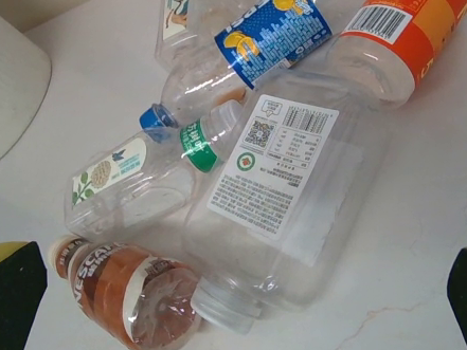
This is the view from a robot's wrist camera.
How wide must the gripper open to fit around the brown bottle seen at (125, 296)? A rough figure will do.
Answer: 5 centimetres.
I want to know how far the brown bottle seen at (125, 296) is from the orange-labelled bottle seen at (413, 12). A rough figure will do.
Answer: 24 centimetres.
